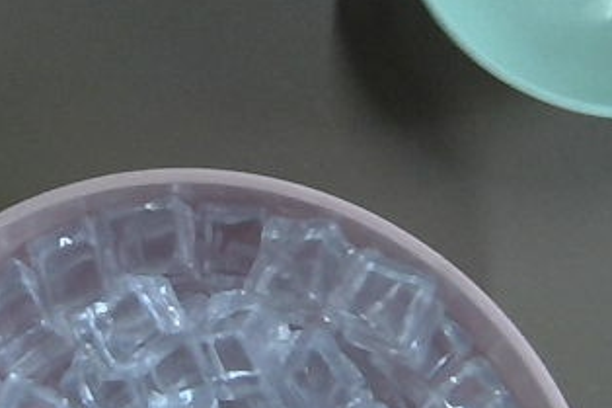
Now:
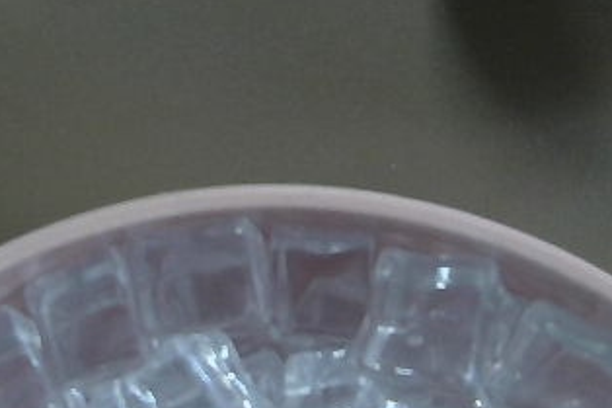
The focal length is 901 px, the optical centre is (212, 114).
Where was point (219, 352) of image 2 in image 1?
[159, 289]
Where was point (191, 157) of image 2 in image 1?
[155, 160]
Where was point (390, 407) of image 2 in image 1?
[281, 329]
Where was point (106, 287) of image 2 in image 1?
[83, 247]
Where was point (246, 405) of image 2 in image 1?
[177, 323]
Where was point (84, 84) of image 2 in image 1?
[75, 107]
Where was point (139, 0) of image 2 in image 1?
[115, 44]
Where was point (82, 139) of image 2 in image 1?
[74, 148]
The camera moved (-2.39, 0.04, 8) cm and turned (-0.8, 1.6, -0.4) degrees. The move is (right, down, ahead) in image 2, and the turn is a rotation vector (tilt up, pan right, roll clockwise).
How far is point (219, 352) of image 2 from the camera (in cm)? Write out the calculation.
In image 1: (159, 289)
Lens distortion: small
With the camera's turn undone = (159, 289) rotated by (0.8, -1.6, 0.4) degrees = (133, 276)
Shift in x = 133 - 219 = -86 px
Pixels from centre = 133 - 212 = -79 px
Depth = (focal length * move right - pixels from centre * move ahead) / shift = (901 * (-2.39) - (-79) * 8) / (-86) = (-2153.39 - (-632)) / (-86) = -1521.39 / (-86) = 17.7 cm
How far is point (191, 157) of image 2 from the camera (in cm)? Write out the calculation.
In image 1: (155, 160)
Lens distortion: small
With the camera's turn undone = (155, 160) rotated by (0.8, -1.6, 0.4) degrees = (129, 147)
Shift in x = 129 - 191 = -62 px
Pixels from centre = 129 - 212 = -83 px
Depth = (focal length * move right - pixels from centre * move ahead) / shift = (901 * (-2.39) - (-83) * 8) / (-62) = (-2153.39 - (-664)) / (-62) = -1489.39 / (-62) = 24.0 cm
